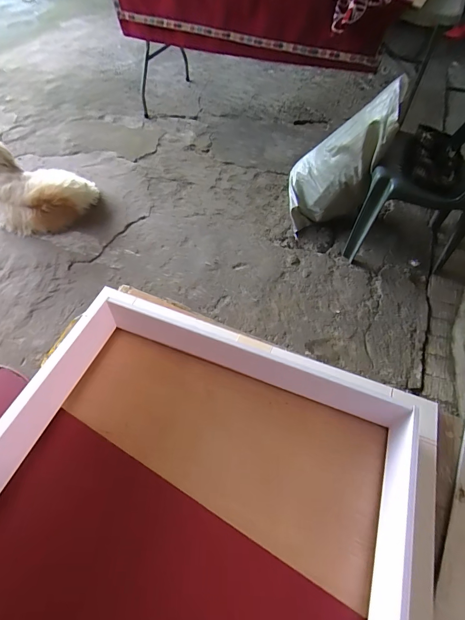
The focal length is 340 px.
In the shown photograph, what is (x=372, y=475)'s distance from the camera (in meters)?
0.32

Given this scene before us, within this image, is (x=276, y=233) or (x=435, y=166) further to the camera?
(x=276, y=233)

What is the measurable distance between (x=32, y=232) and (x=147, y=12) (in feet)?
3.88

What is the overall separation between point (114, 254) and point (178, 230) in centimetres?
31.4

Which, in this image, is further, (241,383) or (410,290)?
(410,290)

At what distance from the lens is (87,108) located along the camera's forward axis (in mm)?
2115

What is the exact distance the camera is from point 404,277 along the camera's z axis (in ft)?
4.73

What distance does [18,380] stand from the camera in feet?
1.22

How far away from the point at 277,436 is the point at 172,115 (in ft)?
7.70

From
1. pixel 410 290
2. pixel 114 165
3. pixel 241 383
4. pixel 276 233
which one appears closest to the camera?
pixel 241 383

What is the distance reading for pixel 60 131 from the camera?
2.07m

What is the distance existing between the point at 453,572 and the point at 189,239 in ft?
4.69

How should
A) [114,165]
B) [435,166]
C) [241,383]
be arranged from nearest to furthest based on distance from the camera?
[241,383], [435,166], [114,165]

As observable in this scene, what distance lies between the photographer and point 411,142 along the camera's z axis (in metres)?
1.32

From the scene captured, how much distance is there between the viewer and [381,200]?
1.21 meters

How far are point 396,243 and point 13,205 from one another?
1.78 meters

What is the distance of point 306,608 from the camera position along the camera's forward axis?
0.855 feet

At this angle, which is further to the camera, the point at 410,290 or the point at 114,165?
the point at 114,165

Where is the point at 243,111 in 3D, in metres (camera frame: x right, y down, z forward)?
(0.069, -1.292, 2.185)

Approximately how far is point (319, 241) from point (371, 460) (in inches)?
53.29

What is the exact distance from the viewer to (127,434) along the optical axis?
340mm

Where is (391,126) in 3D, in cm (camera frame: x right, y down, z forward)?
(52.4, -60.5, 110.9)

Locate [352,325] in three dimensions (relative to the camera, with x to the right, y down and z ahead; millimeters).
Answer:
(463, 61, 1293)
